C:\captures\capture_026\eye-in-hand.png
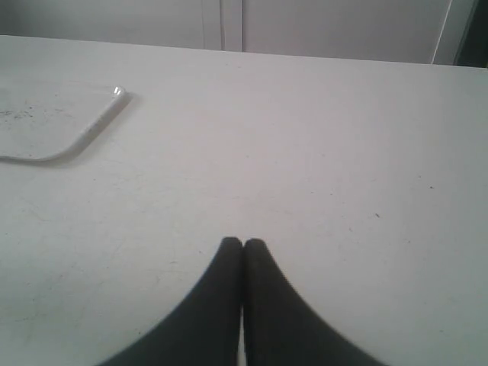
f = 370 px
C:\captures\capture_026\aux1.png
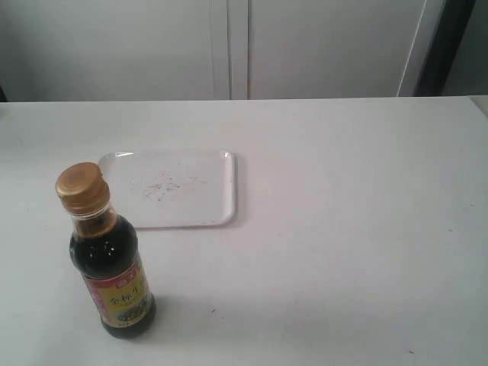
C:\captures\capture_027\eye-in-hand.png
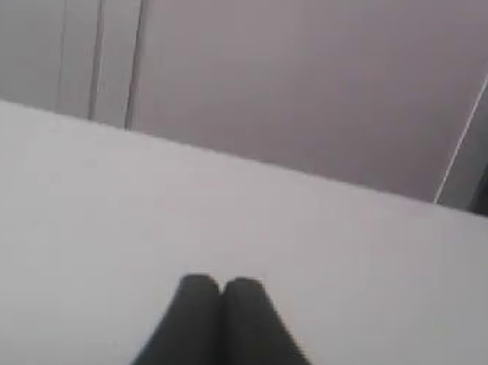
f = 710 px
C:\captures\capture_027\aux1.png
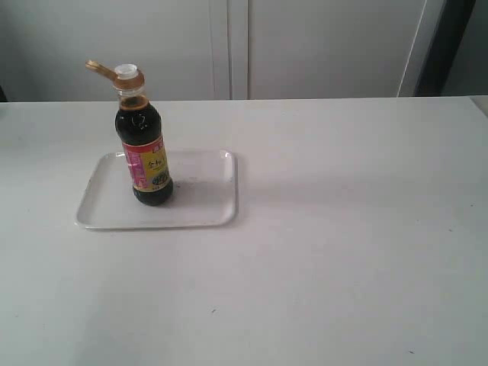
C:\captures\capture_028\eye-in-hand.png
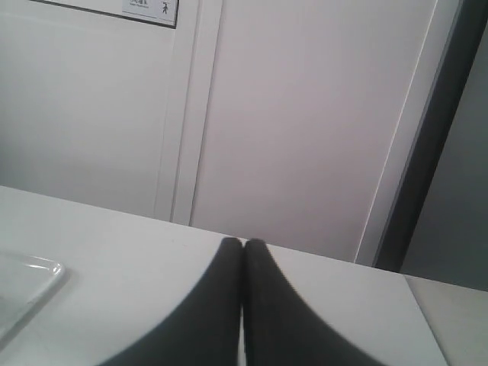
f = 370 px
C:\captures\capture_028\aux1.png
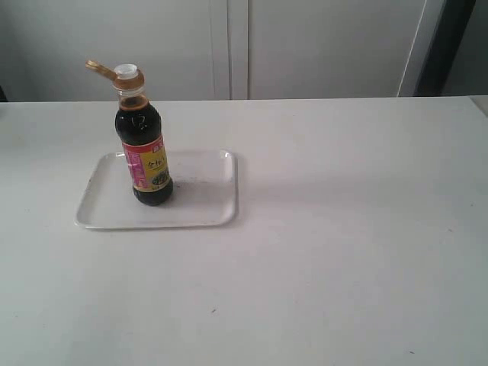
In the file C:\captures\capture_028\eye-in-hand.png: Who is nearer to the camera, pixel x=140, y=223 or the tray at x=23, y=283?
the tray at x=23, y=283
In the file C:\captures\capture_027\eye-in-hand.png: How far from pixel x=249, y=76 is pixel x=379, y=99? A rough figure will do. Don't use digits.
two hundred six millimetres
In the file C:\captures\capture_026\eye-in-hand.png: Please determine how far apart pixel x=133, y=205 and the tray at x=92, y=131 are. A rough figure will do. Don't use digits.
one hundred fifty-eight millimetres
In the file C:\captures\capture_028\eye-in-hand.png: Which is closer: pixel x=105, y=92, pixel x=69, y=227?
pixel x=69, y=227
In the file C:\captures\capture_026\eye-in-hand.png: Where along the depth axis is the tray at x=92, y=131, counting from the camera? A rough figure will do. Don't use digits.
four hundred seventy-four millimetres
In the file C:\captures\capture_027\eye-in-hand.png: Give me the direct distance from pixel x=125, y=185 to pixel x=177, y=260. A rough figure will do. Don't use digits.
one hundred three millimetres
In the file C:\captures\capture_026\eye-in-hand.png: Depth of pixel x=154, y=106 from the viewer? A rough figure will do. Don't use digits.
five hundred thirty-two millimetres
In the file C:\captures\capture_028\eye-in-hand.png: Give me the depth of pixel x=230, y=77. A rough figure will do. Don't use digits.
one thousand one hundred three millimetres
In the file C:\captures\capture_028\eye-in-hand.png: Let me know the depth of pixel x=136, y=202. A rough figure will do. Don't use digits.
one thousand two hundred forty-four millimetres
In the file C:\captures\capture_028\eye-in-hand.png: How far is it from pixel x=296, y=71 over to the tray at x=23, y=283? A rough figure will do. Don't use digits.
eight hundred thirty-one millimetres
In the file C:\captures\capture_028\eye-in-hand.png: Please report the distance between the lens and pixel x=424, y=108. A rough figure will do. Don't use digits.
one thousand thirty-three millimetres
